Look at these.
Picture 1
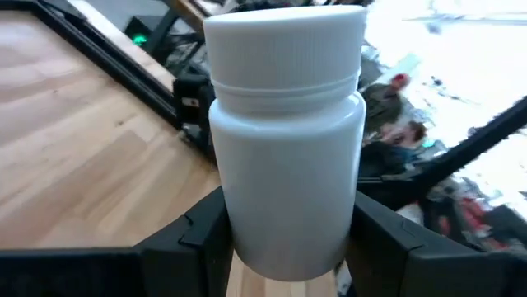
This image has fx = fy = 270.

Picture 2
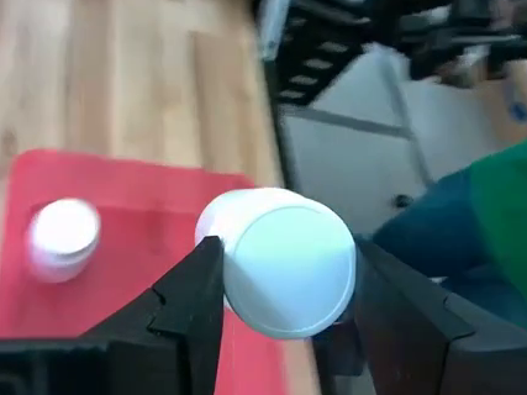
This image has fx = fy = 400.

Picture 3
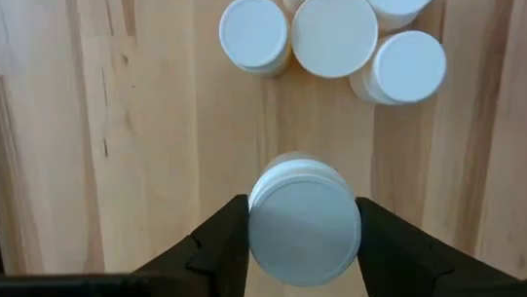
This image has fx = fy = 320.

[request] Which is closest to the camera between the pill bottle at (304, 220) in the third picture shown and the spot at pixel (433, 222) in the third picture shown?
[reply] The pill bottle at (304, 220) in the third picture shown
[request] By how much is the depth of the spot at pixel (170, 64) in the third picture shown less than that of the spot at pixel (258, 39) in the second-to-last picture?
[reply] 290 mm
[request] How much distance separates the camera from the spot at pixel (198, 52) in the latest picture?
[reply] 239 mm
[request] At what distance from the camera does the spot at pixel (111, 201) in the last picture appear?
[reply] 267 mm
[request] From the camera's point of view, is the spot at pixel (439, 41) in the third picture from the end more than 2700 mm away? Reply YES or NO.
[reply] YES
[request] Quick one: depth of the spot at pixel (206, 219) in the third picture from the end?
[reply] 73 mm
